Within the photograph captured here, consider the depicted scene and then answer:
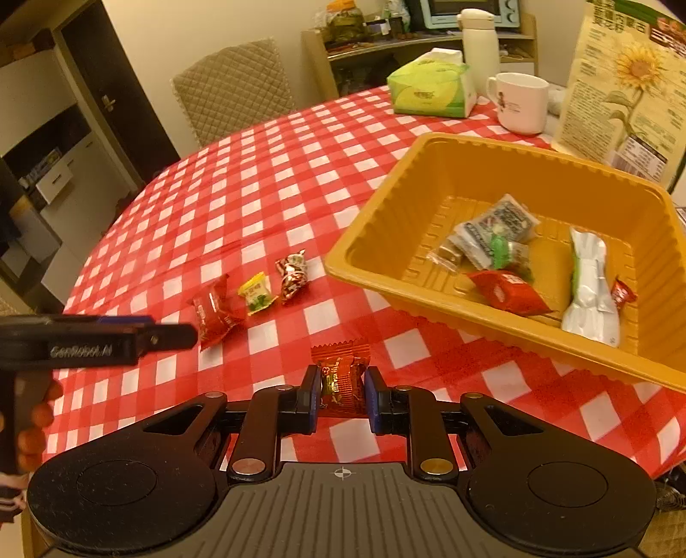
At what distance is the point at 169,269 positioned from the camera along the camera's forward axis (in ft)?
1.243

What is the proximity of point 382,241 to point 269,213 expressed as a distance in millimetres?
201

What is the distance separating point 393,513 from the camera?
4.5 centimetres

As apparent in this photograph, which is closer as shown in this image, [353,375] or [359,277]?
[353,375]

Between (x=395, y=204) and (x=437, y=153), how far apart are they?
0.104 metres

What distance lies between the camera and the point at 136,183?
267.1cm

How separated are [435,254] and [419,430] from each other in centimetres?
22.2

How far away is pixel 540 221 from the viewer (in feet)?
0.913

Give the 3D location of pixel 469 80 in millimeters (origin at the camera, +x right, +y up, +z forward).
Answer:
(221, 374, 431)

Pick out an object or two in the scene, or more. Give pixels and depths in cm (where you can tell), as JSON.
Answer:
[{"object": "orange tray", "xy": [386, 275]}, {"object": "orange-red candy", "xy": [341, 378], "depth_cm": 13.5}, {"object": "quilted chair", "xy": [234, 95], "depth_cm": 103.1}]

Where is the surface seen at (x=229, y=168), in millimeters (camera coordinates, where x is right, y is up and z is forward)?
(-206, 235, 526)

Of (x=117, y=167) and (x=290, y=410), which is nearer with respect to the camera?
(x=290, y=410)

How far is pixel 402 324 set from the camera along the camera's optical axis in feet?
0.825

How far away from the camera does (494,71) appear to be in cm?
44.6

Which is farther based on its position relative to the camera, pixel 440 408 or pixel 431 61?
pixel 431 61

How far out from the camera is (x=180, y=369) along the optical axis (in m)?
0.280

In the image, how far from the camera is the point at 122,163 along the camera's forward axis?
8.037 feet

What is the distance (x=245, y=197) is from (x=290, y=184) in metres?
0.074
